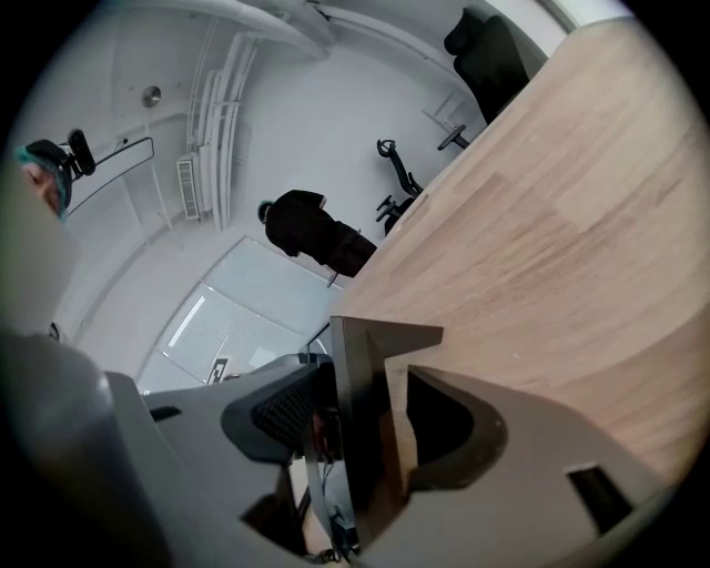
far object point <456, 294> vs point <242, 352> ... point <242, 352>
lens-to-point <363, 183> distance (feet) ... 6.0
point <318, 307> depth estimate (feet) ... 8.7
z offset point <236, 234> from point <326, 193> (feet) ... 1.5
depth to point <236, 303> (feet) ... 6.6
